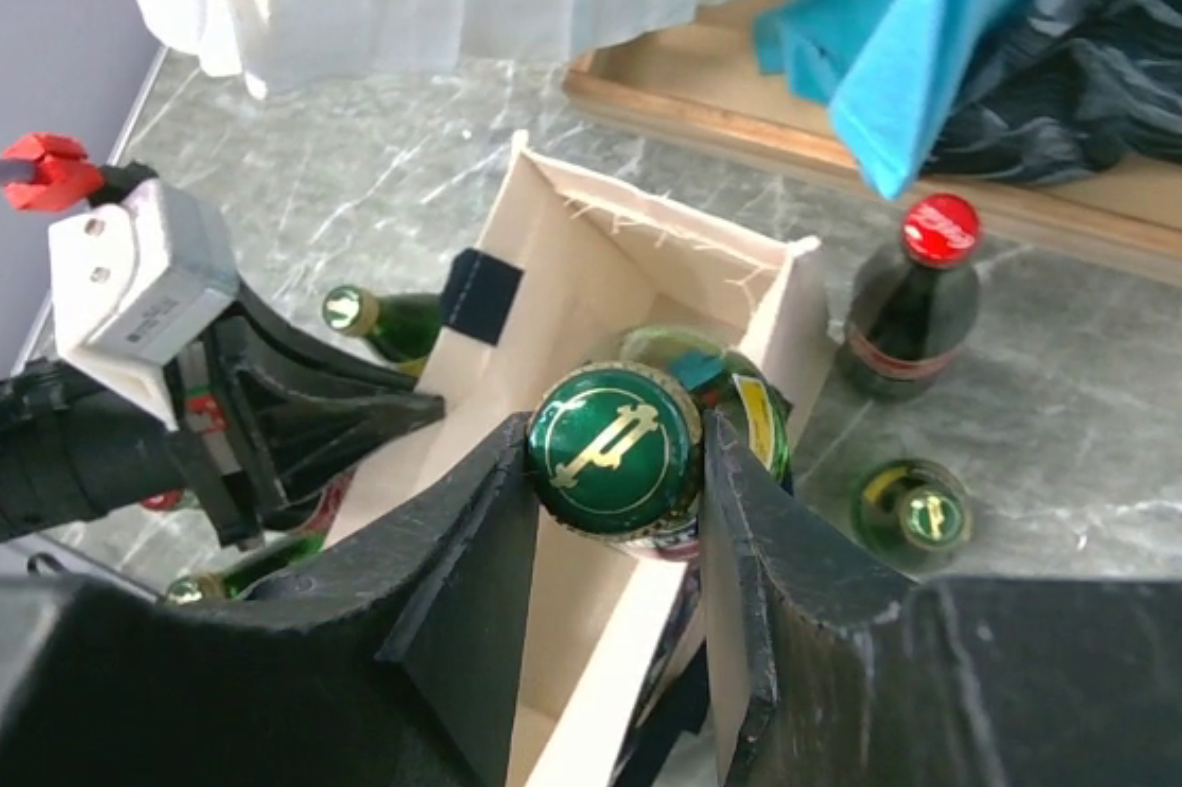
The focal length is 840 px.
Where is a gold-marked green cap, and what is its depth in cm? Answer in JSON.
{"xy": [614, 435], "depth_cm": 12.2}
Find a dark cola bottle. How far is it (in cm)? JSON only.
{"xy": [915, 293], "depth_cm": 35.1}
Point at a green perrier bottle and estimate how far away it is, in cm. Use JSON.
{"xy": [402, 325], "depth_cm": 49.3}
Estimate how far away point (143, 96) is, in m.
0.780
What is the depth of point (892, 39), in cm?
33.2
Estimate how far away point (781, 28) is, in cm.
59.8
